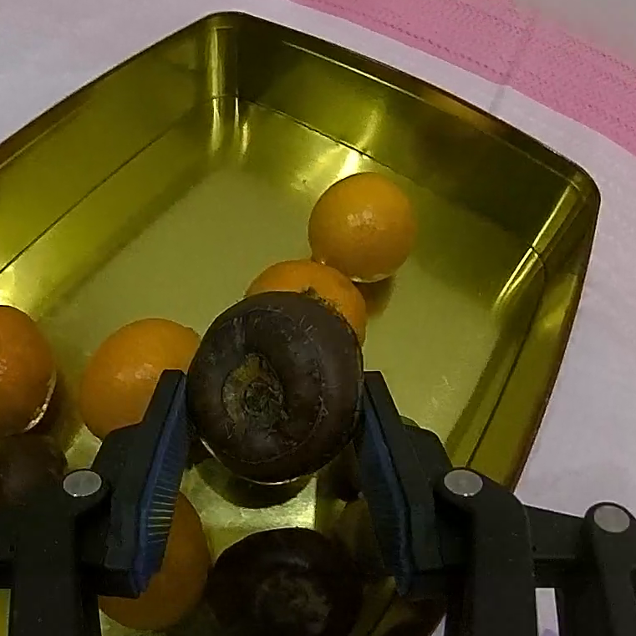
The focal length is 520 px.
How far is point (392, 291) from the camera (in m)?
0.18
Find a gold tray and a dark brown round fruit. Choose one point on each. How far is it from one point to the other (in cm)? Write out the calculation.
Gold tray: at (150, 194), depth ≈ 20.4 cm
Dark brown round fruit: at (275, 371), depth ≈ 10.3 cm
Difference across the image ≈ 6.9 cm
Depth difference = 20.4 − 10.3 = 10.1 cm
Straight-line distance = √(difference across the image² + depth difference²) = √(6.9² + 10.1²) = 12.2 cm
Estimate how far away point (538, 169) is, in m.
0.17
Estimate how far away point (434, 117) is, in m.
0.19
